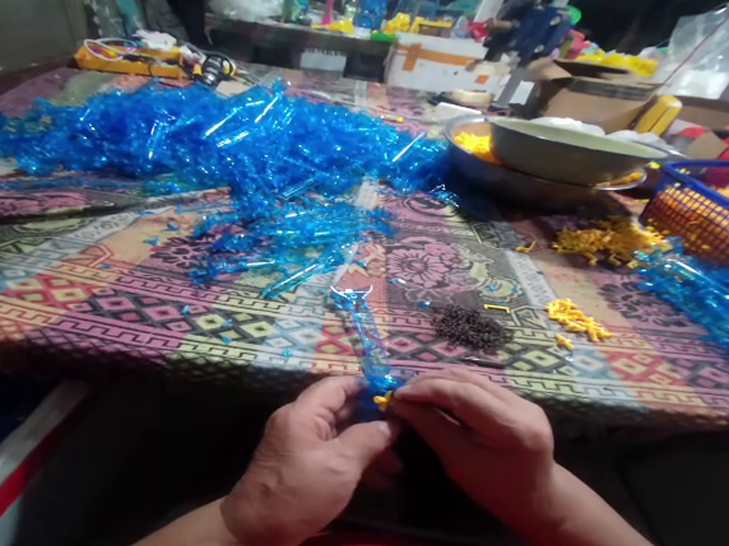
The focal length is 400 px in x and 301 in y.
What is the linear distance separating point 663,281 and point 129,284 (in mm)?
665

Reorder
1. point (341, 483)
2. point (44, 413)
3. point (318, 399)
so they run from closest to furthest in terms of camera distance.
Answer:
point (341, 483), point (318, 399), point (44, 413)

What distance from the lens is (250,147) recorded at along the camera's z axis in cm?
60.9

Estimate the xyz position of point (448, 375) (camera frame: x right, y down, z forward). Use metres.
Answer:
(0.051, 0.085, 0.256)

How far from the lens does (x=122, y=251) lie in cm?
42.7

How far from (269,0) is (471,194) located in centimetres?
290.8

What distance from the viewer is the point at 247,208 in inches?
20.78

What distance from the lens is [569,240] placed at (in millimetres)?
646

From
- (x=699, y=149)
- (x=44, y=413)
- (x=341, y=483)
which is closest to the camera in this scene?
(x=341, y=483)

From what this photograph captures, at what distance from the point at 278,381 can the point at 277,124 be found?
1.864ft

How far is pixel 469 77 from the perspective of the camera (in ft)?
7.414

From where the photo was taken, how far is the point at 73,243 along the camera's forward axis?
0.424 metres

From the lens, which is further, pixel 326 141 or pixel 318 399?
pixel 326 141

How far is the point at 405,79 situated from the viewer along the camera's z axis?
7.124 feet

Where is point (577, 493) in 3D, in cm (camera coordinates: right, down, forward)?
(12.2, 17.1, 24.8)

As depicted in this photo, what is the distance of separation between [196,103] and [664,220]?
817 millimetres

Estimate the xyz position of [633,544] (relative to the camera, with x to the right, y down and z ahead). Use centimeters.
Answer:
(14.7, 20.0, 23.9)

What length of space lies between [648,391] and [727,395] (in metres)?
0.090

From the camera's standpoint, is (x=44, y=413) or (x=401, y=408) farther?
(x=44, y=413)

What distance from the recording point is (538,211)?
723mm

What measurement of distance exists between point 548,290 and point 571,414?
207 millimetres

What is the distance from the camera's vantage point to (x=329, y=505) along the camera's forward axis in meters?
0.201

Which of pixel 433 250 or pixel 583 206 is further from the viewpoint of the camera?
pixel 583 206
